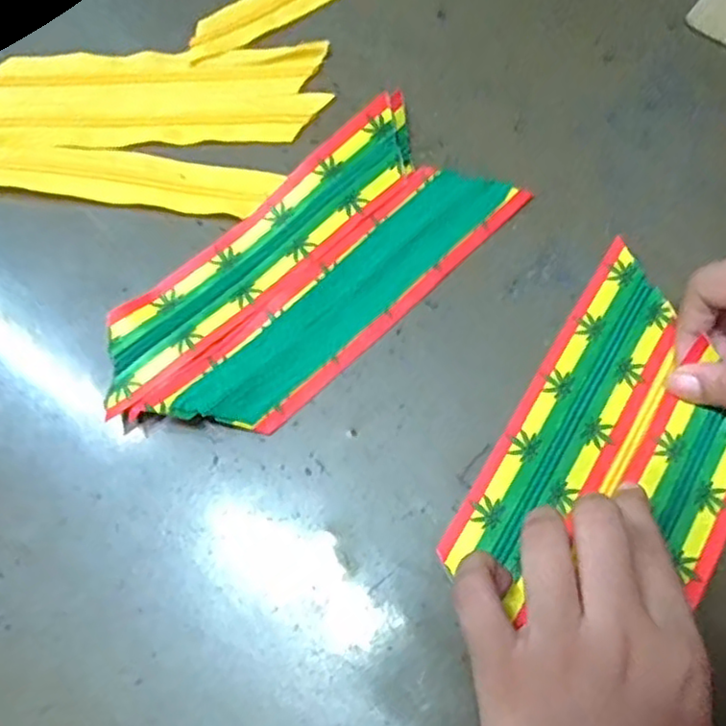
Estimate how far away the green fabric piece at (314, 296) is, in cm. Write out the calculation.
Endpoints: (127, 416), (529, 193)
True span ~ 20.9 cm
Span in the image = sqrt((529 - 127)**2 + (416 - 193)**2) = 460 px
Focal length ~ 680 px
Distance = focal length * true span / span in the image = 680 * 20.9 / 460 = 30.9 cm
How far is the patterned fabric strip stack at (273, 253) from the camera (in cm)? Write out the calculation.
Endpoints: (112, 366), (407, 129)
True span ~ 17.6 cm
Span in the image = sqrt((407 - 112)**2 + (366 - 129)**2) = 378 px
Distance = focal length * true span / span in the image = 680 * 17.6 / 378 = 31.7 cm
